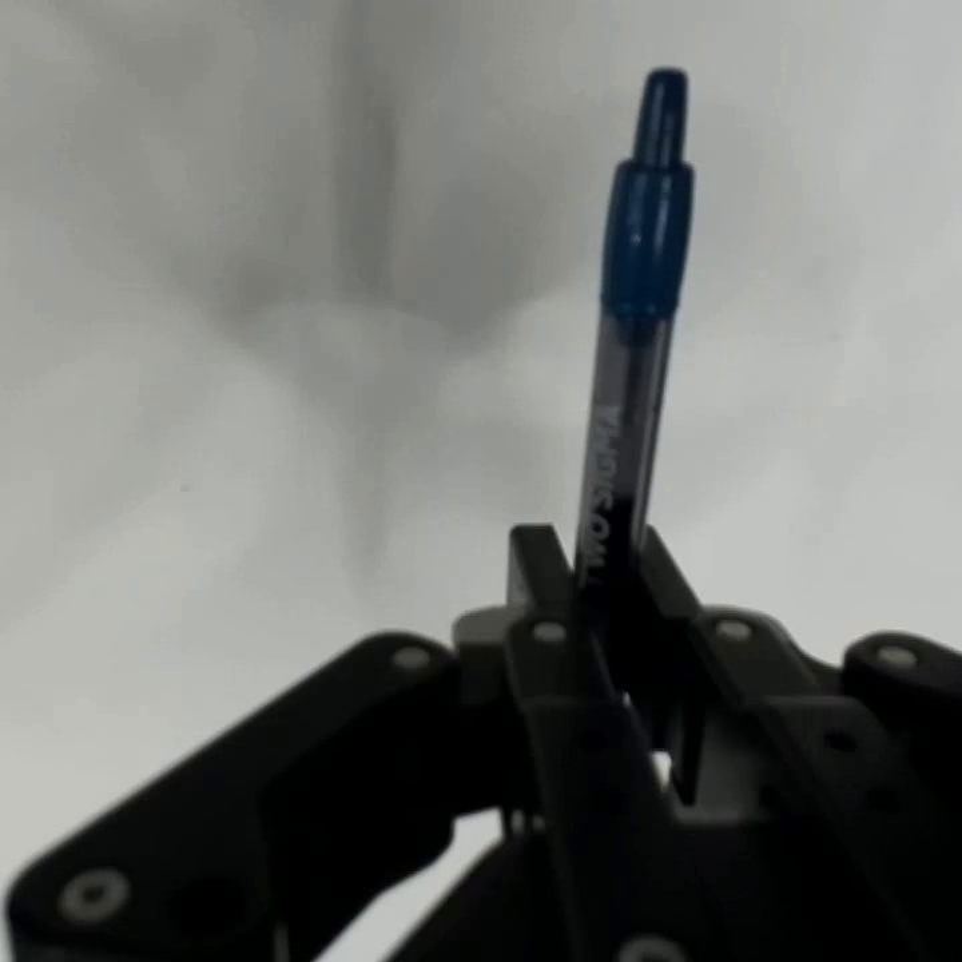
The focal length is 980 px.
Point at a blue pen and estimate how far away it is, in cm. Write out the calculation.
Pixel: (647, 231)
Edges: (603, 611), (666, 70)
Span in the image = √((666 − 603)² + (611 − 70)²) = 545 px
True span ≈ 7.9 cm
Distance = focal length × true span ÷ span in the image = 980 × 7.9 ÷ 545 = 14.2 cm
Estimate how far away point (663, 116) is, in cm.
13.1
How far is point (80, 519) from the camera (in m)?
0.26
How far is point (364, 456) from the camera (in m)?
0.26
